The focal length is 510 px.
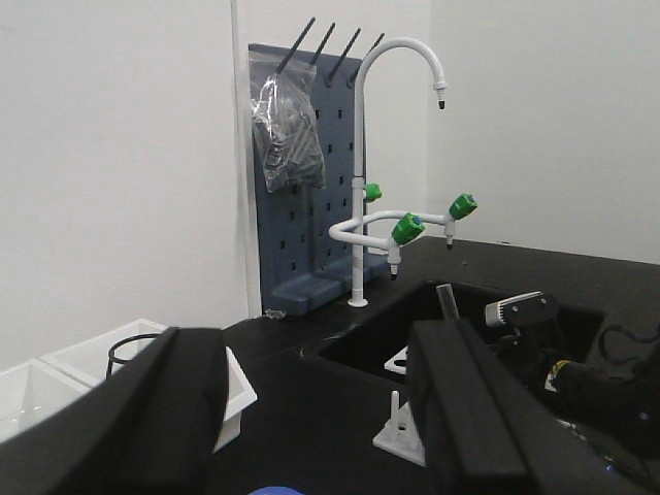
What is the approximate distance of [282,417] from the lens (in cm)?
71.6

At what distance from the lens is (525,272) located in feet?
4.391

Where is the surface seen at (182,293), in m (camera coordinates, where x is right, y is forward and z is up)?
(-0.248, 0.919, -0.114)

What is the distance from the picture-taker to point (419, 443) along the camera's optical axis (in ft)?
2.089

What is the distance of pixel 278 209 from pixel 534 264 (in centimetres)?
77.3

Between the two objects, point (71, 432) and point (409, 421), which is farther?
point (409, 421)

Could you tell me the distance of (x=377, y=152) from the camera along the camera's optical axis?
1.450m

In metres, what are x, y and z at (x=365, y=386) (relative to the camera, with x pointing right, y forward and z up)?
(0.071, 0.791, -0.241)

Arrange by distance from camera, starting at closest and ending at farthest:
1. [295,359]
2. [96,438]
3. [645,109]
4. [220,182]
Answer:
[96,438] → [295,359] → [220,182] → [645,109]

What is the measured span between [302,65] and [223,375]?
39.56 inches

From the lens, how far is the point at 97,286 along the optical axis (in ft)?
2.572

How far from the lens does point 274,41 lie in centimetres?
104.5

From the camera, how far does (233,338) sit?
972mm

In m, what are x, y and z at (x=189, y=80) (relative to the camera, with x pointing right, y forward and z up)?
(-0.225, 0.878, 0.257)

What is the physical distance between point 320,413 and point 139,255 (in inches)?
15.11

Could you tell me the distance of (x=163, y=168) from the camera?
2.809 feet

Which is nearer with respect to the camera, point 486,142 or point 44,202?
point 44,202

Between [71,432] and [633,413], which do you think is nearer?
[71,432]

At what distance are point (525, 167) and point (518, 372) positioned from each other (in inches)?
40.75

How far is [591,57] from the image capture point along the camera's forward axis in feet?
4.546

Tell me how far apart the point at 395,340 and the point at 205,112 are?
64.2cm

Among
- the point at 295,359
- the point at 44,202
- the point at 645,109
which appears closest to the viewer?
the point at 44,202

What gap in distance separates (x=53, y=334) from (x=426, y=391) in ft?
2.507
